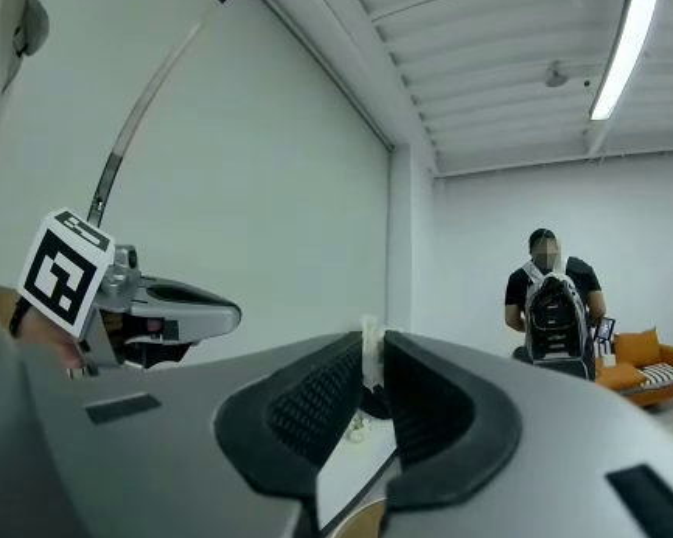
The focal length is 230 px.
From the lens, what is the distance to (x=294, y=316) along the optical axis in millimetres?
1103

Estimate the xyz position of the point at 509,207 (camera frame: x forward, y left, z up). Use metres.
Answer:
(2.295, -2.076, 0.670)

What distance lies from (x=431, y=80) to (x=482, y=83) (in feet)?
1.518

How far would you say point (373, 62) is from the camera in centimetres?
120.3

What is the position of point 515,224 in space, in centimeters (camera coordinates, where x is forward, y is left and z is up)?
(225.1, -209.9, 44.5)

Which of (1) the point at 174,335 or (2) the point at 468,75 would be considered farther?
(2) the point at 468,75

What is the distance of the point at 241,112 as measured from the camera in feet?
2.628

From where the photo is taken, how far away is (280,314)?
3.404 ft

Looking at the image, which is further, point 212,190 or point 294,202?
point 294,202

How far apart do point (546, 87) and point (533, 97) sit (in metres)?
0.151

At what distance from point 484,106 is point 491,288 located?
199.8cm

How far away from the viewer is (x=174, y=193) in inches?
25.90

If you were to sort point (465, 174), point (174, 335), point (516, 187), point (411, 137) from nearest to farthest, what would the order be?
point (174, 335) → point (411, 137) → point (516, 187) → point (465, 174)

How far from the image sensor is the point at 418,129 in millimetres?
1972

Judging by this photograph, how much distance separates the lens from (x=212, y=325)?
0.209m

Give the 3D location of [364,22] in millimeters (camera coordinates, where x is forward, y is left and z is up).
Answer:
(985, -118, 1557)

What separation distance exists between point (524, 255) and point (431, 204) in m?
1.271

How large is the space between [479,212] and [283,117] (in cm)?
254.9

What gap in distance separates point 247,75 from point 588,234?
11.163 ft

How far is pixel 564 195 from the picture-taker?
1.887 m

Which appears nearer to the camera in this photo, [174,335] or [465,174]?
[174,335]

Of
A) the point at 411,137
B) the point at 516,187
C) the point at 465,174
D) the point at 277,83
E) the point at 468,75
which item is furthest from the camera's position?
the point at 465,174

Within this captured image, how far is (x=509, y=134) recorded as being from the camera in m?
1.861
